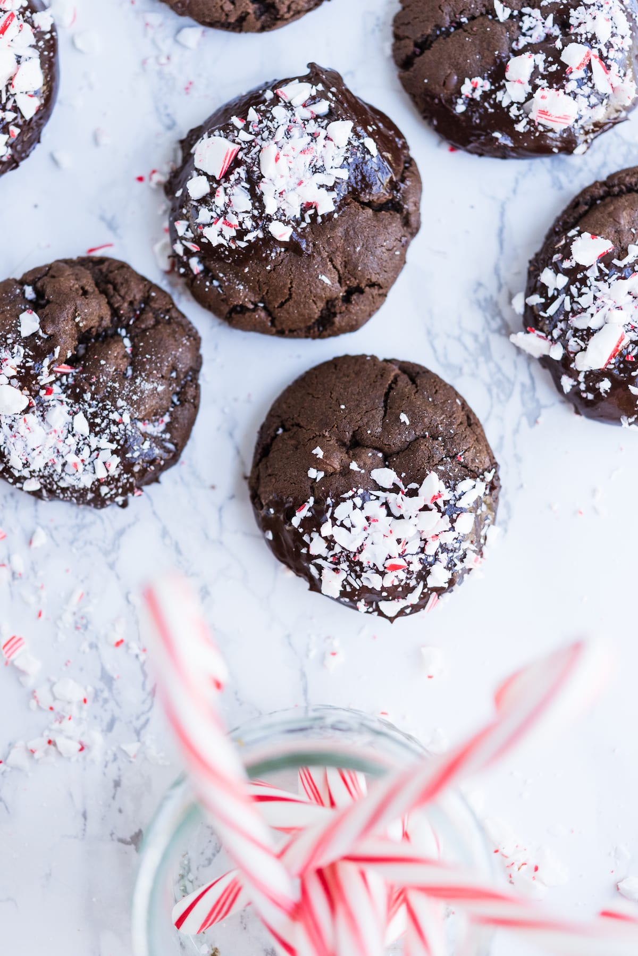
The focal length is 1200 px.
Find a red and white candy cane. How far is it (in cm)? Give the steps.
Position in the image: (213, 747)
Endpoints: (159, 583), (288, 950)
Size in pixels = √((288 - 159)² + (950 - 583)²) = 389 px
True size ≈ 7.7 cm
Depth = focal length · true size / size in pixels = 1200 · 7.7 / 389 = 23.8 cm
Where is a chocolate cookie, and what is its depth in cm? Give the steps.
Position in the image: (295, 208)
Endpoints: (252, 330), (338, 75)
Size in pixels = √((338 - 252)² + (330 - 75)²) = 269 px
True size ≈ 7.4 cm
Depth = focal length · true size / size in pixels = 1200 · 7.4 / 269 = 33.0 cm
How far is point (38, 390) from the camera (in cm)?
33.3
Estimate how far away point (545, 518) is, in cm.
35.9
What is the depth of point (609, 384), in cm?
33.8
